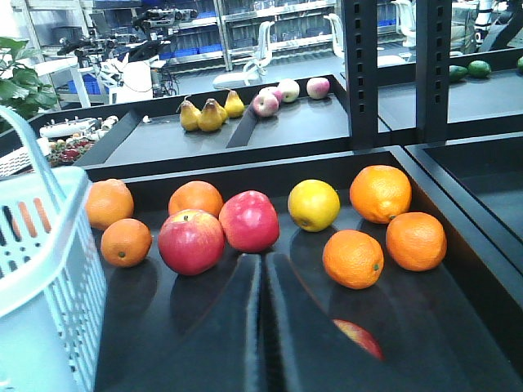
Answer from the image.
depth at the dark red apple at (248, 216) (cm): 58.7
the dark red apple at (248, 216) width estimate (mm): 81
